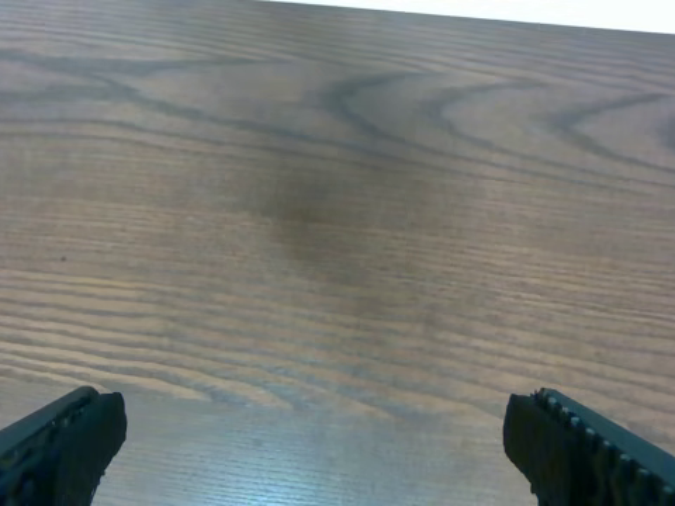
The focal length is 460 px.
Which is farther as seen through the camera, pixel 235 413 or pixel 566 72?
pixel 566 72

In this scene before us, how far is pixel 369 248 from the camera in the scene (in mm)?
360

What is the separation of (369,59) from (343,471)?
0.336m

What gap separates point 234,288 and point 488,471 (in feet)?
0.736

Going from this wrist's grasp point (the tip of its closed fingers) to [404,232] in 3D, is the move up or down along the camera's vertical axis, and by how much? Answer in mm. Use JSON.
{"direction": "up", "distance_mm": 50}

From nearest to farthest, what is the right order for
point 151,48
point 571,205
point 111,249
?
point 111,249
point 571,205
point 151,48

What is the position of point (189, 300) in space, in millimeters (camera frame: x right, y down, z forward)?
(-113, 36, 343)

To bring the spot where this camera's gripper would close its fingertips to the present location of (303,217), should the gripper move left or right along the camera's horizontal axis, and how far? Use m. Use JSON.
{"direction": "left", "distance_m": 0.023}

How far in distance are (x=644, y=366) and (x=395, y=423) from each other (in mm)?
190

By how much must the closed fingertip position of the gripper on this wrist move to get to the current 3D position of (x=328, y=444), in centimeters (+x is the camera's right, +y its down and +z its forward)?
(-0.2, 10.1, 22.5)

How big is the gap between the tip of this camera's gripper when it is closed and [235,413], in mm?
252

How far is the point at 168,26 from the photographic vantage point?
407 millimetres

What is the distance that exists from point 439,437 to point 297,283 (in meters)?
0.151

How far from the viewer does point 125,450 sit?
314 mm

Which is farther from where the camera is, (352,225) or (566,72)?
(566,72)

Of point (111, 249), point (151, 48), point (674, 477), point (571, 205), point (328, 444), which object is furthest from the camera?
point (151, 48)

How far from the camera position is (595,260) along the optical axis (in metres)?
0.364

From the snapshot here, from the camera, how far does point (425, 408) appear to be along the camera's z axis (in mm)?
330

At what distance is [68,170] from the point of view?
0.367m

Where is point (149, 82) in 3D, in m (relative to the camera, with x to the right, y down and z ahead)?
(-0.164, -0.149, 0.391)

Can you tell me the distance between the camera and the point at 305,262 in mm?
355

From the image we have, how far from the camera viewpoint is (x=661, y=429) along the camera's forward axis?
333mm

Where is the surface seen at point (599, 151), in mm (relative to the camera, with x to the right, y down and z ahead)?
(219, -85, 390)

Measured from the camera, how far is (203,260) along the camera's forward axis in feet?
1.154

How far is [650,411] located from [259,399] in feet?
0.926

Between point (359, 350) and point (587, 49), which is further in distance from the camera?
point (587, 49)

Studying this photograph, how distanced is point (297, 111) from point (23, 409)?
0.312 m
